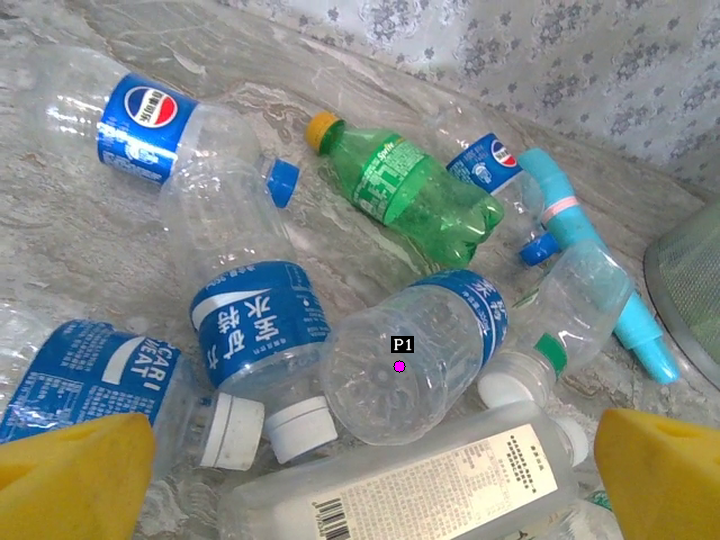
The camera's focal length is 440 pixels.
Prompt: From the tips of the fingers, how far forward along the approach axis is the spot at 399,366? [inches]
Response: Something like 3.3 inches.

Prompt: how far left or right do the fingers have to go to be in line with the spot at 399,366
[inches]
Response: Probably 0.5 inches to the right.

